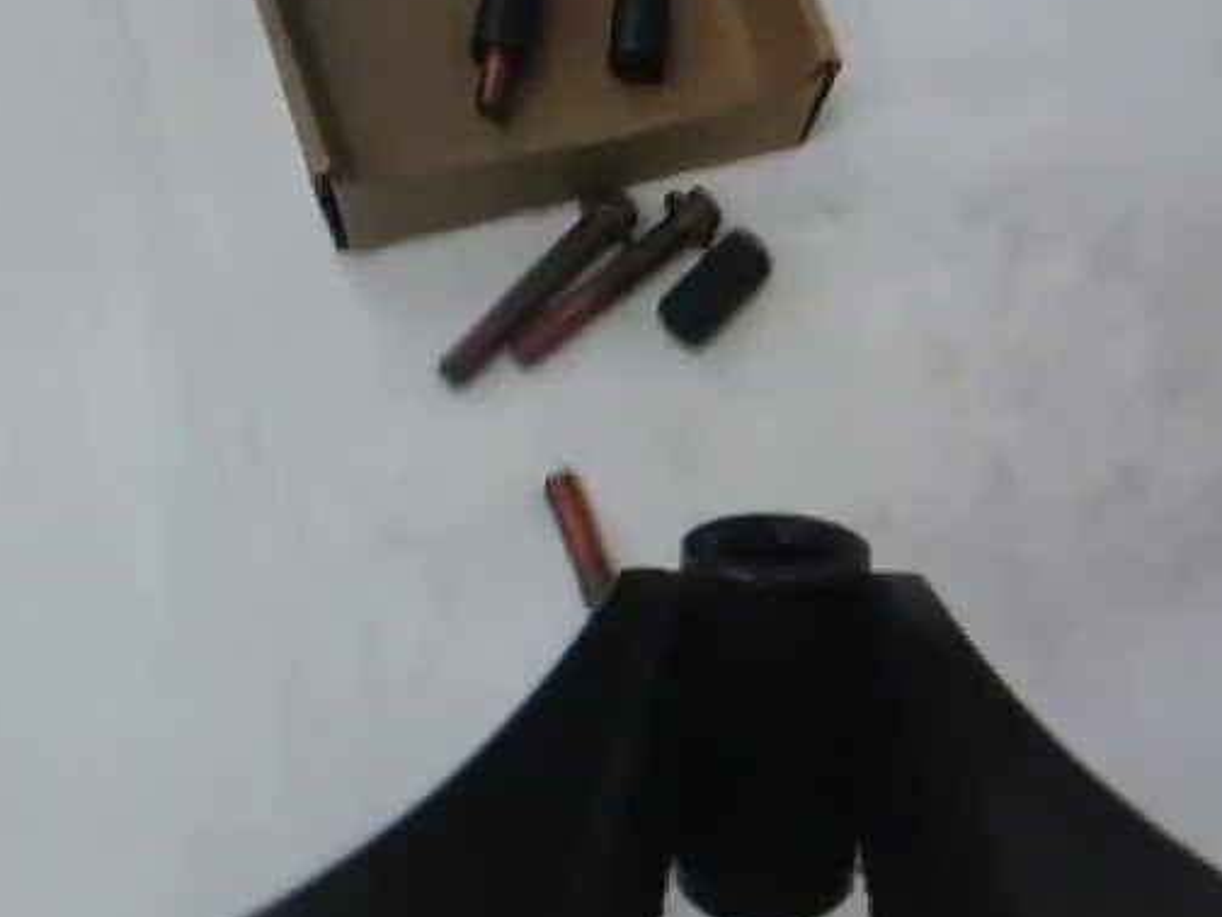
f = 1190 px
the spare sleeve at pixel (714, 287) real width (cm): 1.8
the spare sleeve at pixel (714, 287) size along longest axis (cm): 3.9
the black sleeve at pixel (769, 775) to the white bench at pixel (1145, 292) dist (cm): 31.5
viewer distance to the black sleeve at pixel (769, 775) (cm): 10.6
the white bench z distance from camera (cm): 39.0
